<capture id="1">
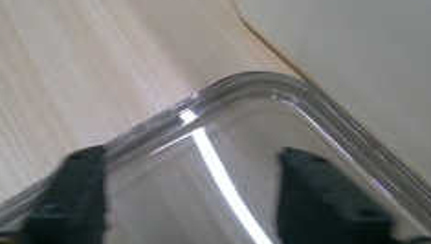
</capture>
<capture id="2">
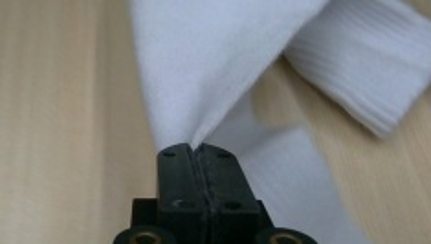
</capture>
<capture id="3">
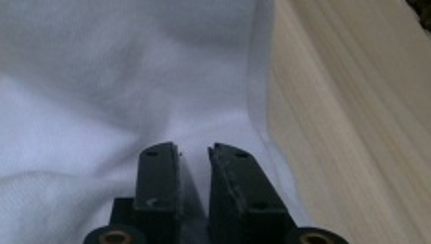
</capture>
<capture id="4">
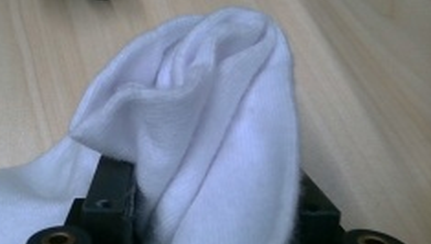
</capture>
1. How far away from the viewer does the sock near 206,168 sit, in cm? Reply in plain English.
The sock near 206,168 sits about 8.6 cm away.
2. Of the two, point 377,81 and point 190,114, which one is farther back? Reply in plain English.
Point 377,81 is deeper.
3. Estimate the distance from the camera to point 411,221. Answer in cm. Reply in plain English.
It's roughly 14.2 cm from the lens.
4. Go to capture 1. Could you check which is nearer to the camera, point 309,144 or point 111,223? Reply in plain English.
Point 111,223, I think.
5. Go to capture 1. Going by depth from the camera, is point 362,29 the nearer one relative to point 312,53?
yep
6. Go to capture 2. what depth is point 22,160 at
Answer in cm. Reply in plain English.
About 15.1 cm from the camera.
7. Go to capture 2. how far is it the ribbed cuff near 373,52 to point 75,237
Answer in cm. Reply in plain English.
I'd say 15.5 cm.
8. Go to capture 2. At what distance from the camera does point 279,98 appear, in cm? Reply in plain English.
Close to 18.7 cm.
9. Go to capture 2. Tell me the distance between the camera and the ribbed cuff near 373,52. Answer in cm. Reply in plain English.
Around 19.8 cm.
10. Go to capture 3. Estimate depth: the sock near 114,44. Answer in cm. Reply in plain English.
10.4 cm from the camera.
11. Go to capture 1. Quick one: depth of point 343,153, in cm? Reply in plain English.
The depth is 15.2 cm.
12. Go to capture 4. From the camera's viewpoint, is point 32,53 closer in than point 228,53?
nope
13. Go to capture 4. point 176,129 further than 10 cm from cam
nope
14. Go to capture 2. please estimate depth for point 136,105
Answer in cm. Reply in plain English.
It's 17.3 cm away.
